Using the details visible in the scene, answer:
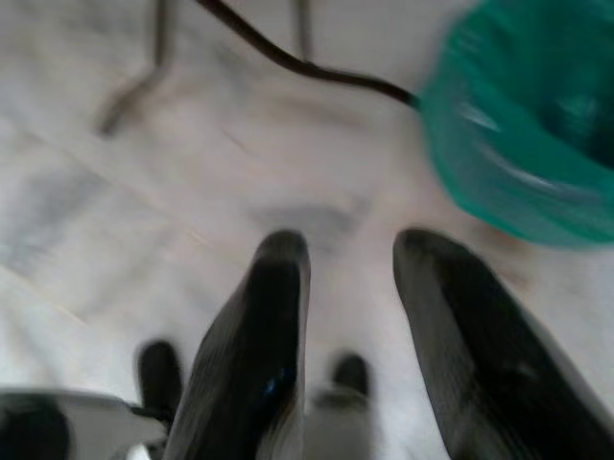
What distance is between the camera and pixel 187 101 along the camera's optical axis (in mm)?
812

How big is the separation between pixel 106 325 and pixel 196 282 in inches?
7.02

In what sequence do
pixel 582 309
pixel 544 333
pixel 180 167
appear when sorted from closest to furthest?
pixel 544 333, pixel 582 309, pixel 180 167

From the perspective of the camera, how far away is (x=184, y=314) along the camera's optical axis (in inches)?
26.26

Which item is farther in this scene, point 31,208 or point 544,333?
point 31,208

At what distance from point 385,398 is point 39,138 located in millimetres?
864

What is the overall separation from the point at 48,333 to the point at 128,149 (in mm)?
382

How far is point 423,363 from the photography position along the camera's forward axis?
3.21 inches

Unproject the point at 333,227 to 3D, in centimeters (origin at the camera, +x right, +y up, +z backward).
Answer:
(4.8, 0.0, -68.2)

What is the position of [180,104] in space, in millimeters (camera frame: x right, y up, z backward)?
(-263, 258, -811)

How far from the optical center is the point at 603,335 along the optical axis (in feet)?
1.950

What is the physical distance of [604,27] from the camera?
431 mm

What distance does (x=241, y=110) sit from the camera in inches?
31.58

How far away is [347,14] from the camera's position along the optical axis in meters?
0.826

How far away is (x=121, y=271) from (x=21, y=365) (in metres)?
0.241

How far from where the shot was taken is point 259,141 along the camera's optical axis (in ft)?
2.562

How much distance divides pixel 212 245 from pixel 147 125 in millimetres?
317

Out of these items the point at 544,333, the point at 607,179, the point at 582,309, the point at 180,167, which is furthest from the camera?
the point at 180,167

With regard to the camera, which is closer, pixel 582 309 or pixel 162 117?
pixel 582 309

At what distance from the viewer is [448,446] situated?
72mm

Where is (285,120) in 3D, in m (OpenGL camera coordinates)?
(-0.042, 0.220, -0.790)

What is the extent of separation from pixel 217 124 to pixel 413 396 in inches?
24.45

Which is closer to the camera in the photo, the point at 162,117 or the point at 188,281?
the point at 188,281
